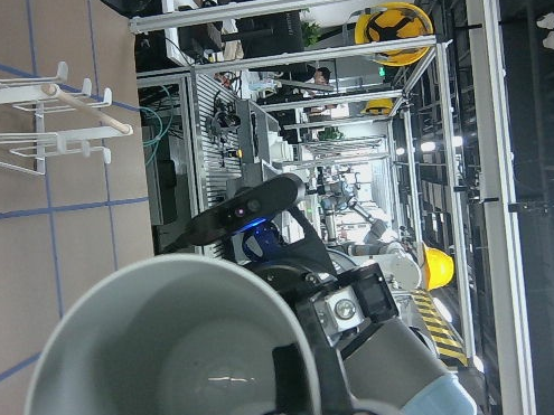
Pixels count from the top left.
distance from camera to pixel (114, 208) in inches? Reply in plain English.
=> Roughly 46.9 inches.
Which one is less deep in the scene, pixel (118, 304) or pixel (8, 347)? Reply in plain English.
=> Looks like pixel (118, 304).
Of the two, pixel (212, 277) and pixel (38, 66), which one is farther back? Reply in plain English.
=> The farther one is pixel (38, 66).
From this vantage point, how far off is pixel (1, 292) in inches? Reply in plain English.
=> Roughly 31.1 inches.
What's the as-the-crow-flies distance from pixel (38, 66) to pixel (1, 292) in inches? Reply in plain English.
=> The distance is about 16.2 inches.
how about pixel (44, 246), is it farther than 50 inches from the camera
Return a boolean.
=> false
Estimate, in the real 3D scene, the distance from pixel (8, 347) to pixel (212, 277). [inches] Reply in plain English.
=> My estimate is 30.0 inches.
